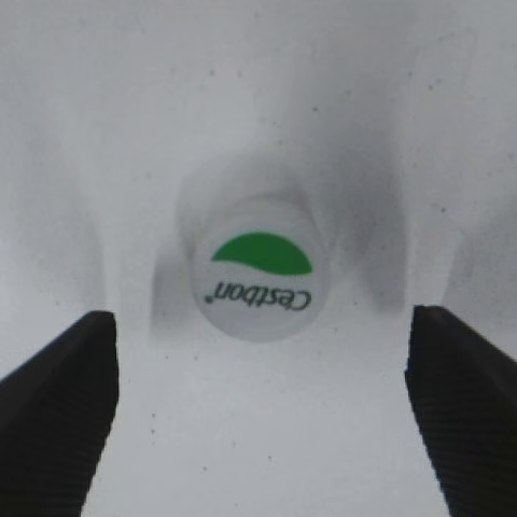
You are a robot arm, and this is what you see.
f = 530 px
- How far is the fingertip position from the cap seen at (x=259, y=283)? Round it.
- 2 centimetres
